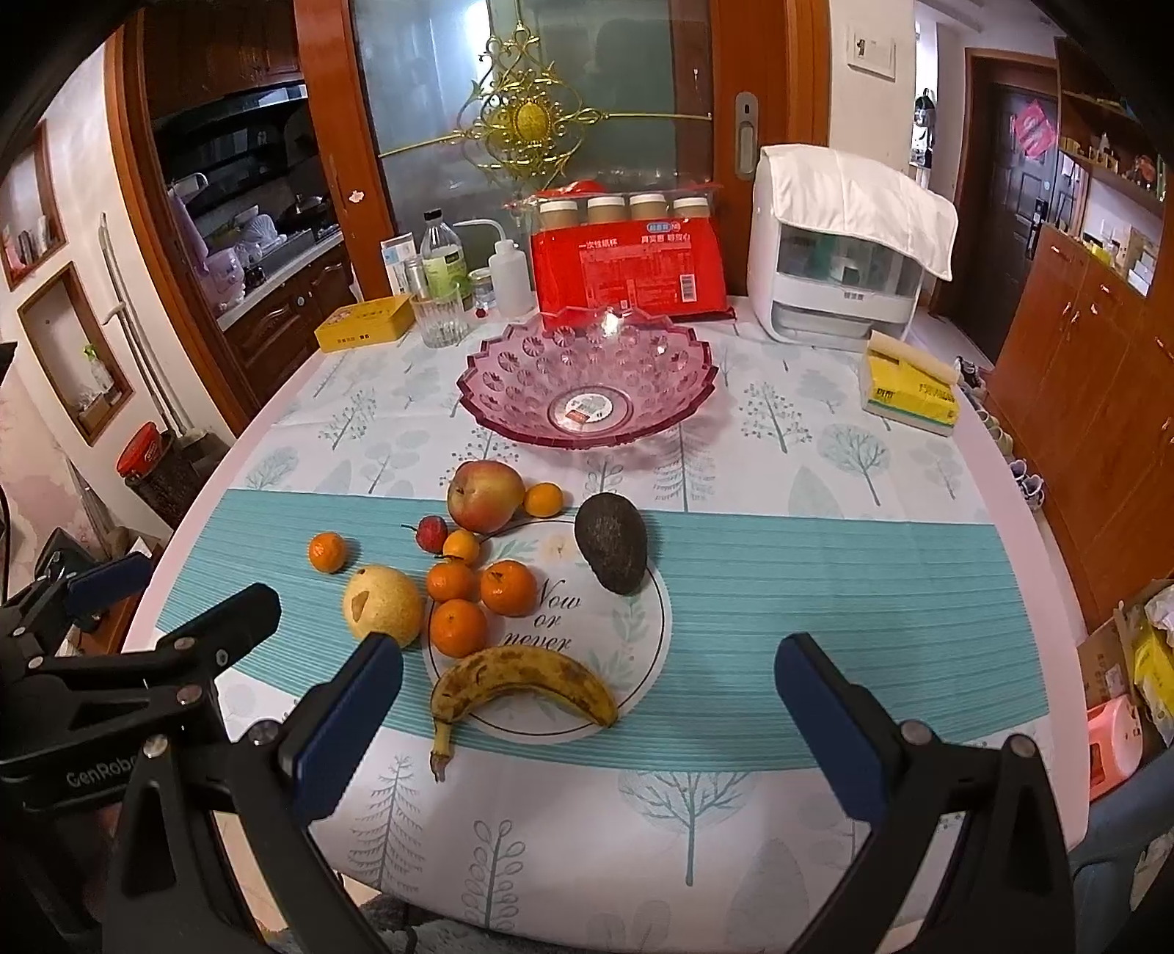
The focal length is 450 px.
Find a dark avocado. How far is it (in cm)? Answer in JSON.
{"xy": [614, 542], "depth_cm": 34.0}
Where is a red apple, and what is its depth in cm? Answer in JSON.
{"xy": [485, 496], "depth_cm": 36.6}
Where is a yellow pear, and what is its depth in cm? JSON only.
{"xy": [384, 605], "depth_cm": 30.7}
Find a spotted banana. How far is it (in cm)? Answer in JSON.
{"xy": [513, 687], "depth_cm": 29.8}
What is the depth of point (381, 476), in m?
0.47
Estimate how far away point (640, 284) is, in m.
0.59
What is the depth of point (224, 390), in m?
1.05
